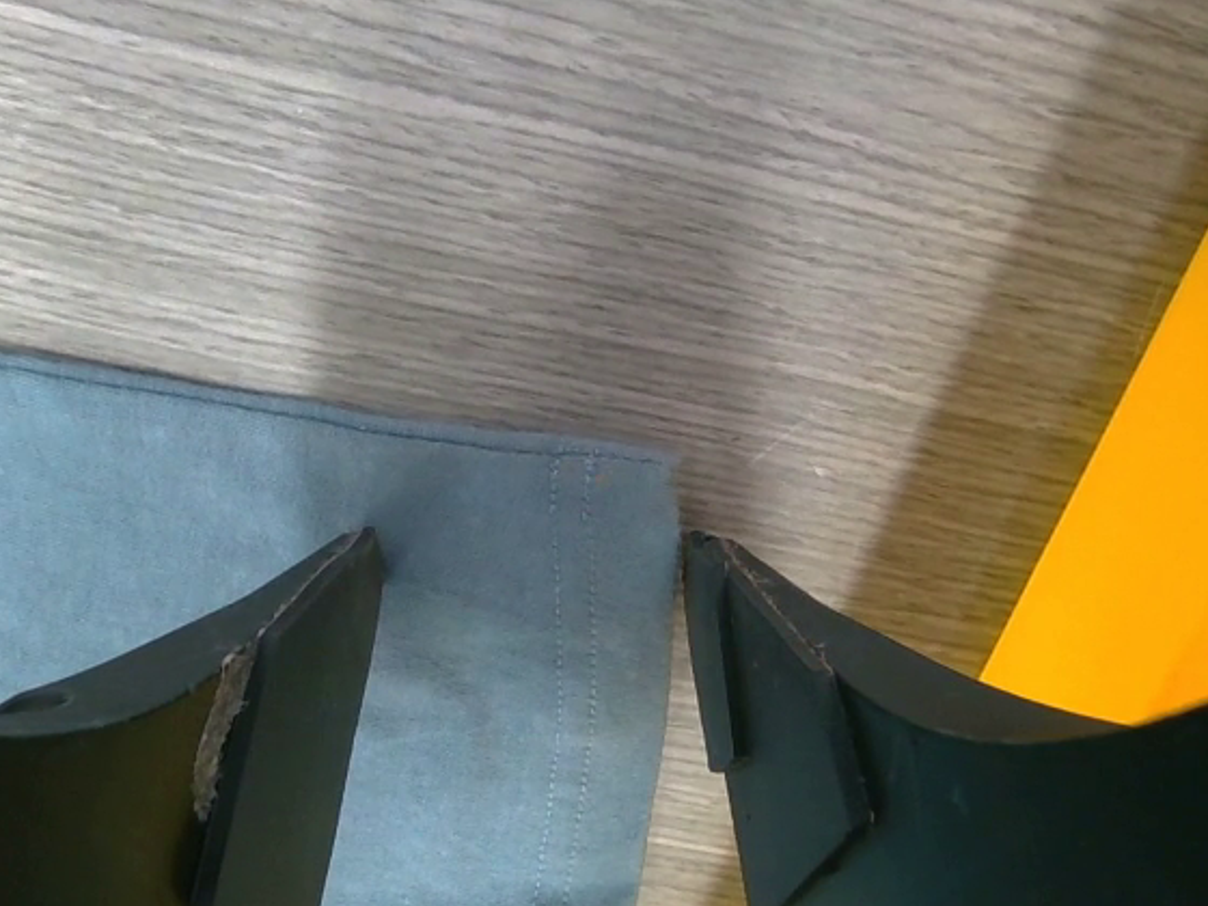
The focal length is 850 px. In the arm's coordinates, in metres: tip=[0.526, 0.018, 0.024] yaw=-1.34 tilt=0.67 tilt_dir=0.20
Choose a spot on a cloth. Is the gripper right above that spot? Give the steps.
Cloth: pixel (57, 512)
Where the gripper would land: (530, 550)
Offset right in the image: about -0.086 m
Offset up in the image: about 0.007 m
Image right, in the arm's axes = (cos(yaw), sin(yaw)) = (cos(-1.34), sin(-1.34)) = (0.229, -0.973)
Image up, in the arm's axes = (-sin(yaw), cos(yaw)) = (0.973, 0.229)
Move = offset right * image right + offset up * image up = -0.086 * (0.229, -0.973) + 0.007 * (0.973, 0.229) = (-0.013, 0.085) m
Target = tip + move = (0.526, 0.018) + (-0.013, 0.085) = (0.513, 0.103) m
Distance to move = sqrt((-0.013)^2 + 0.085^2) = 0.086 m
Lined up (within 0.02 m)? 0.086 >= 0.02, so no
